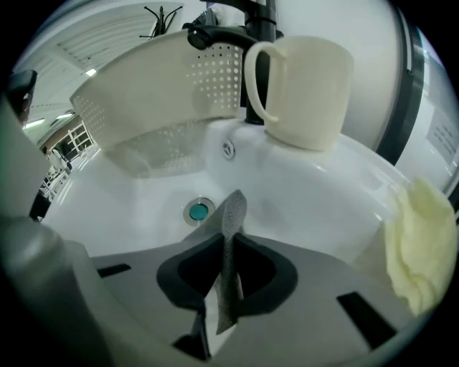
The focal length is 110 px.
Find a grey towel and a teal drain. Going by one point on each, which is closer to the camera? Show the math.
Grey towel: pixel (233, 208), depth ~ 12.3 cm
Teal drain: pixel (199, 211), depth ~ 19.2 cm
Compare the depths: 12.3 < 19.2
Closer to the camera: grey towel
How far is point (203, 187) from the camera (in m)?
0.23
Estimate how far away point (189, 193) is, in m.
0.22
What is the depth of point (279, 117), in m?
0.10
